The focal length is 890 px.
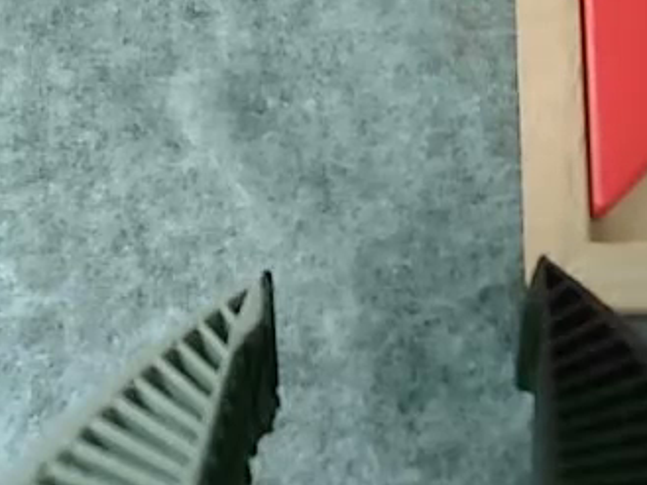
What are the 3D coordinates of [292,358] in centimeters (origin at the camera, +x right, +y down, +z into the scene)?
(-0.5, 1.9, 15.1)

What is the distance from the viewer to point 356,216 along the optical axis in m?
0.151

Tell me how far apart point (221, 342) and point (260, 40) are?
0.067 m

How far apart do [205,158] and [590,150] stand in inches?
2.64

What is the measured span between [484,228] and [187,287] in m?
0.053

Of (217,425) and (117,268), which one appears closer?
(217,425)

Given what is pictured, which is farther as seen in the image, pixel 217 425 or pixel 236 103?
pixel 236 103

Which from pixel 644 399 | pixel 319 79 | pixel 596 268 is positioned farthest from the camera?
pixel 319 79

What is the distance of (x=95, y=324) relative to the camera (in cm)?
16.1

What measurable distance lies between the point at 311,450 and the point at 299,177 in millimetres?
46

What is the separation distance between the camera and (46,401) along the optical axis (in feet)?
0.529

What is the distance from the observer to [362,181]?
151mm

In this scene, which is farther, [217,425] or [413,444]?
[413,444]

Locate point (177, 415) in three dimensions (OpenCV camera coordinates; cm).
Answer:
(-1.6, 1.9, 10.0)

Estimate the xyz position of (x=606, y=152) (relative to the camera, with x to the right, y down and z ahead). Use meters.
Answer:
(0.042, -0.014, 0.130)

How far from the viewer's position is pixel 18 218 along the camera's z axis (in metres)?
0.167

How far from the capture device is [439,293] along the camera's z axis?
146 mm

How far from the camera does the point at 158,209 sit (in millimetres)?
160

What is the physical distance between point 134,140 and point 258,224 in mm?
29

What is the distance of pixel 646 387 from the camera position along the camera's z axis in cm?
9.4

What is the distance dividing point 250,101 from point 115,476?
0.081 metres

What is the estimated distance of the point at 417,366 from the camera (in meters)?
0.145

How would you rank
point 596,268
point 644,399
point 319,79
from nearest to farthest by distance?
point 644,399, point 596,268, point 319,79
